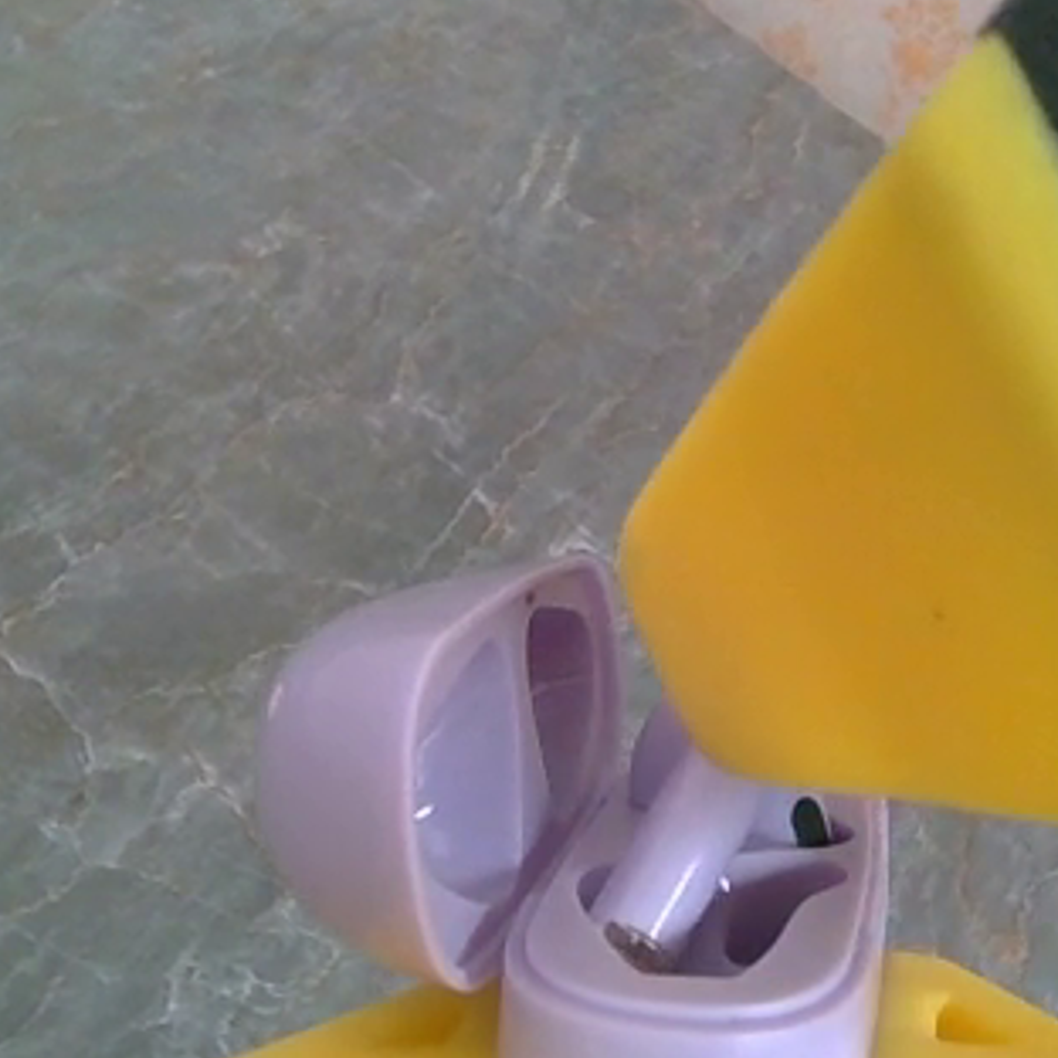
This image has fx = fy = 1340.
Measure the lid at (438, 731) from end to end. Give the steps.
Real size ≈ 2.6 cm
Edge pixels: (329, 928), (531, 567)
Apparent size = √((531 - 329)² + (928 - 567)²) = 414 px
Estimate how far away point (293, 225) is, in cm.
45.5
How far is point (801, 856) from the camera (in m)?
0.081
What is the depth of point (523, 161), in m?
0.537
